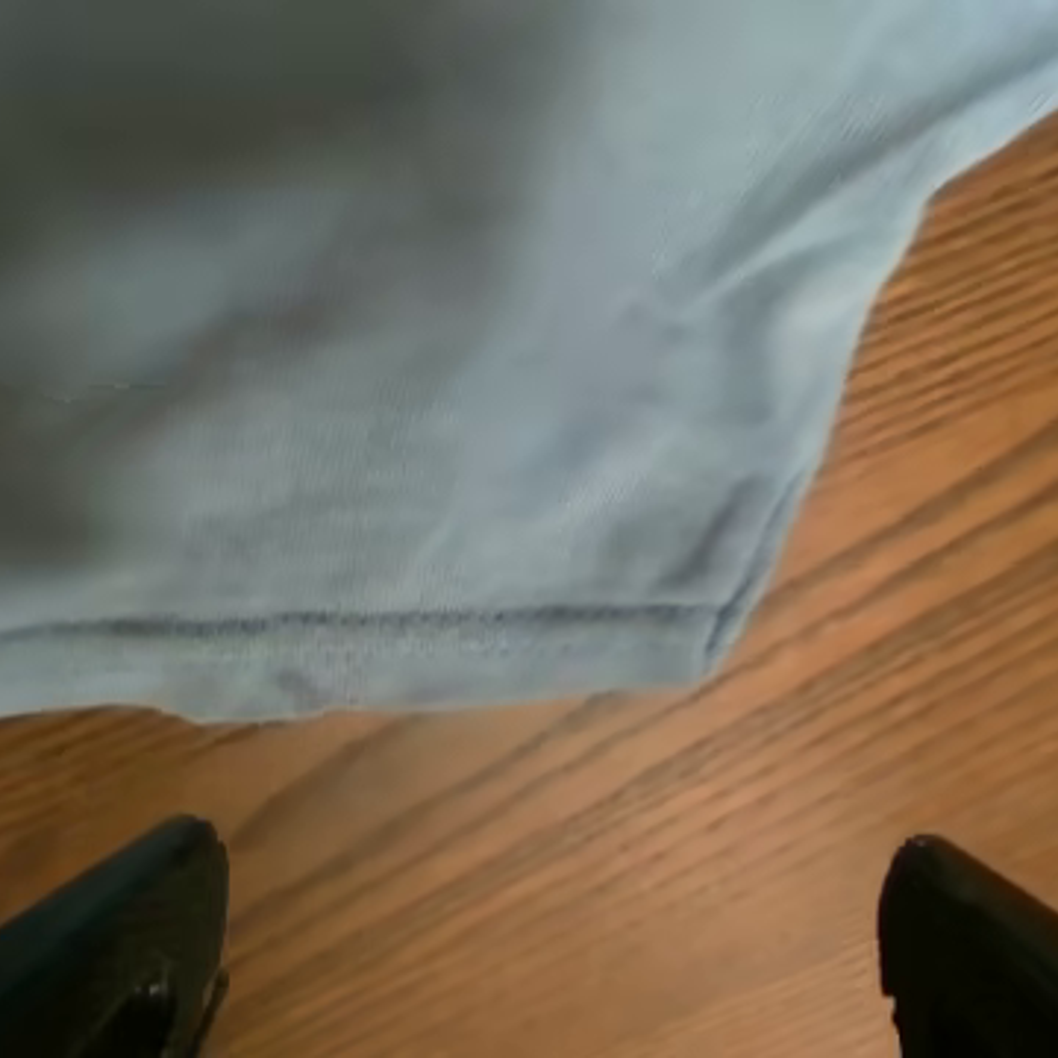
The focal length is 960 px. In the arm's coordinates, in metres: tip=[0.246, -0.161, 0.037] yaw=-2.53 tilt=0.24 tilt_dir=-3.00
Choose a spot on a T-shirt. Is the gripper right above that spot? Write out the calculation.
T-shirt: pixel (236, 348)
Going straight down, the gripper lands at: (485, 599)
Offset right in the picture ≈ -0.026 m
Offset up in the picture ≈ 0.039 m
Picture right, in the arm's axes = (cos(yaw), sin(yaw)) = (cos(-2.53), sin(-2.53)) = (-0.819, -0.574)
Picture up, in the arm's axes = (-sin(yaw), cos(yaw)) = (0.574, -0.819)
Move = offset right × picture right + offset up × picture up = -0.026 × (-0.819, -0.574) + 0.039 × (0.574, -0.819) = (0.044, -0.017) m
Goal = tip + move = (0.246, -0.161) + (0.044, -0.017) = (0.290, -0.178) m
Length of the move = √(0.044² + (-0.017)²) = 0.047 m
Lined up (within 0.02 m)? 0.047 ≥ 0.02, so no
